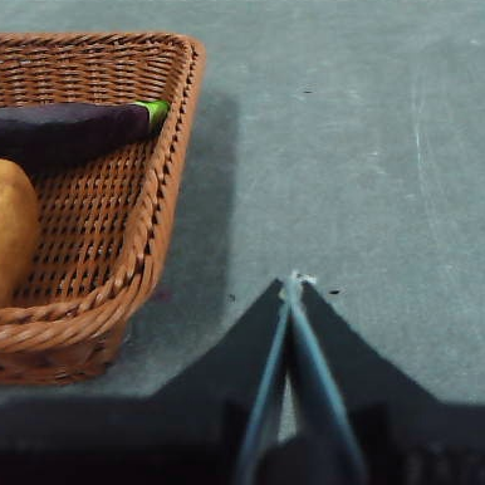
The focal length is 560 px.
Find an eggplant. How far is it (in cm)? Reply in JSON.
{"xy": [44, 136], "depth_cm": 31.5}
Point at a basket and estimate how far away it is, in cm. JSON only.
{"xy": [108, 207], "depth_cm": 33.1}
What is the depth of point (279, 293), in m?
0.12
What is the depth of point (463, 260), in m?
0.32
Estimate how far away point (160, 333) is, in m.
0.27
